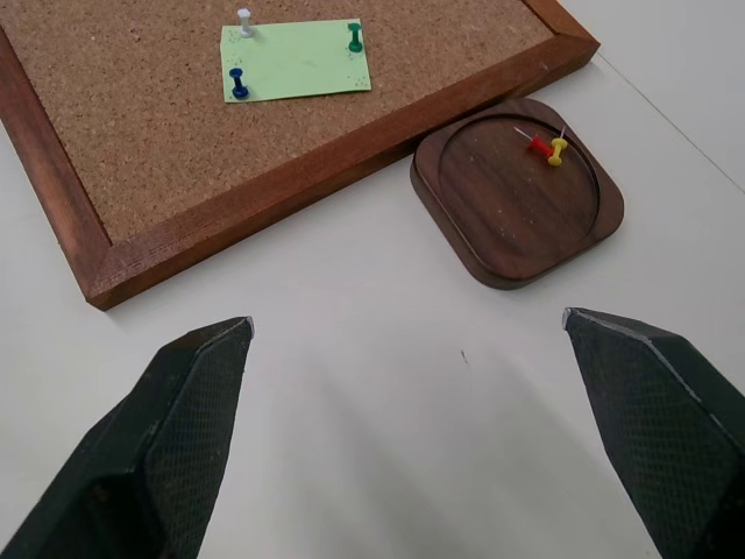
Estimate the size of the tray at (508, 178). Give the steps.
Physical size ≈ 8.8 cm
Edges: (469, 118), (564, 262)
Size in pixels = √((564 - 469)² + (262 - 118)²) = 173 px
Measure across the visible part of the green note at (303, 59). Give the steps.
Physical size ≈ 7.4 cm
Edges: (222, 64), (366, 56)
Size in pixels = √((366 - 222)² + (64 - 56)²) = 144 px
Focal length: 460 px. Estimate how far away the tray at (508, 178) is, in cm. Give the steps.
Depth = focal length · physical size / size in pixels = 460 · 8.8 / 173 = 23.4 cm
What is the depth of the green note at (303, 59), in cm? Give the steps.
Depth = focal length · physical size / size in pixels = 460 · 7.4 / 144 = 23.6 cm
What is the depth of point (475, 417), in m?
0.186
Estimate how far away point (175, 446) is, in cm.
6.4
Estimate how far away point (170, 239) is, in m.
0.194
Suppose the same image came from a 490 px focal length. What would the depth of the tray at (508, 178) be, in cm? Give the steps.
Depth = focal length · physical size / size in pixels = 490 · 8.8 / 173 = 24.9 cm
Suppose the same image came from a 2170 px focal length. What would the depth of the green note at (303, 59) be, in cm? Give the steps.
Depth = focal length · physical size / size in pixels = 2170 · 7.4 / 144 = 111.5 cm
